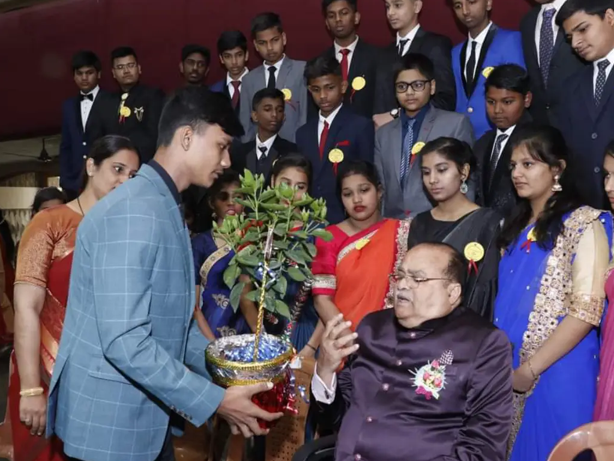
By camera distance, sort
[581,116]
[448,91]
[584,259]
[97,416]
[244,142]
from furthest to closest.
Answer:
[244,142] > [448,91] > [581,116] > [584,259] > [97,416]

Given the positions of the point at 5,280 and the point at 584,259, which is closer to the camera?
the point at 584,259

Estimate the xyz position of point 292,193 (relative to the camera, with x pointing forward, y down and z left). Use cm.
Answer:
(157, -9, 3)

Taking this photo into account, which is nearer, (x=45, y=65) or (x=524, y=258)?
(x=524, y=258)

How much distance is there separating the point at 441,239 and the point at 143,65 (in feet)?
13.0

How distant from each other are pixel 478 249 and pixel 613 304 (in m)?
0.46

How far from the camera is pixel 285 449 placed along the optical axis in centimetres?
236

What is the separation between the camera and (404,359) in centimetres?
180

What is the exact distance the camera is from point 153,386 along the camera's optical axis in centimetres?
132

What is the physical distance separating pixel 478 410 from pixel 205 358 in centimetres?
68

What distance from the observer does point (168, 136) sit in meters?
1.47

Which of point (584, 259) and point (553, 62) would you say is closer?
point (584, 259)

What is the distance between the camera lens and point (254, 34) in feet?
13.0

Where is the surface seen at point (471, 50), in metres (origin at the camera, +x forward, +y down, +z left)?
(3.29, -0.87, -0.79)

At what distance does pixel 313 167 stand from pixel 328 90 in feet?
1.30

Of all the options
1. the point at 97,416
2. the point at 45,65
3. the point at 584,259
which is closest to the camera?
the point at 97,416

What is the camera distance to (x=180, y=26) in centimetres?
544

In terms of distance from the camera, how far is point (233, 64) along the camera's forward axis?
409 cm

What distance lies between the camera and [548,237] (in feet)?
7.17

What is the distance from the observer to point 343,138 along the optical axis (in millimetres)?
3270

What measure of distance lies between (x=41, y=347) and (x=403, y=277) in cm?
117

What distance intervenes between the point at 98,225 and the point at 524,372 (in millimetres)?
1401

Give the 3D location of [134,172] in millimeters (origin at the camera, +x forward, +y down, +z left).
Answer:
(2201, -188, 558)
